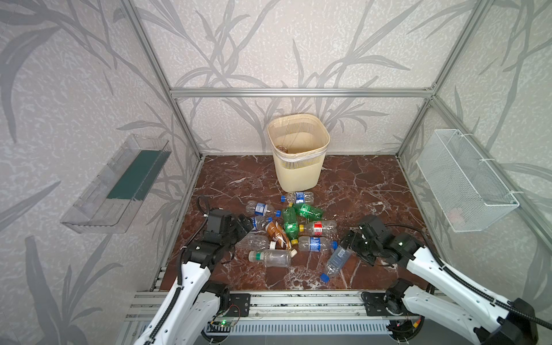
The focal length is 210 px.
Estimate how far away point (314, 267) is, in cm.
84.2
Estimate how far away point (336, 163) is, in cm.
120.4
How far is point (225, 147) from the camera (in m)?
1.254
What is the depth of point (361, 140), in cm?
122.8
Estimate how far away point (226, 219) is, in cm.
61.3
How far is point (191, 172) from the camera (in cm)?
122.3
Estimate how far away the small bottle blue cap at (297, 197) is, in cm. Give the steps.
Real size: about 16.5 cm
Opposite edges: (280, 197), (314, 197)
Size in pixels = 314 - 280 = 34 px
Distance = focal length * real size / size in pixels = 210 * 16.5 / 34 = 101.9 cm
